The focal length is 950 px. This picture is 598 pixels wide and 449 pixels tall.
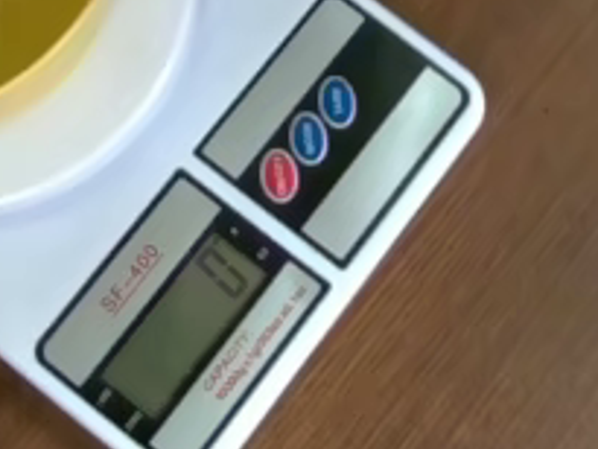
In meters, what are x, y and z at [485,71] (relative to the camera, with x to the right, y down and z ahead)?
(0.060, -0.050, 0.310)

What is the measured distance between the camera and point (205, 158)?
10.97 inches

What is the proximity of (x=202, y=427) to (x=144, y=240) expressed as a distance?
0.06 meters

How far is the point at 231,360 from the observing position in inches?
10.69

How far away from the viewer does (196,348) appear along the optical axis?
27.1cm

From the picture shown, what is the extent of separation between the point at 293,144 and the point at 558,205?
87 millimetres

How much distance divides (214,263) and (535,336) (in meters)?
0.10

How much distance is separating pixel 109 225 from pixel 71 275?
1.8 cm

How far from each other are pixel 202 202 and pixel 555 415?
121 mm

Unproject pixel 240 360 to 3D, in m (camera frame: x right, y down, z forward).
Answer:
(-0.017, 0.038, 0.272)

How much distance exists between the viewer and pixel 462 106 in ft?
0.95

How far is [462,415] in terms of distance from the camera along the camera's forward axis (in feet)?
0.94

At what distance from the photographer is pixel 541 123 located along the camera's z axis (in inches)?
12.08

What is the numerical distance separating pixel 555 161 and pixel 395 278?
0.06 m

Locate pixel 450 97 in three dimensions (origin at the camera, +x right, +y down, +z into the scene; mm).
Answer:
(46, -39, 290)

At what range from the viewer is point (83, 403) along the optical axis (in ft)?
0.87

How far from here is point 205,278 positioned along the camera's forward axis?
10.80 inches

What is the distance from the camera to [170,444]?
0.27m
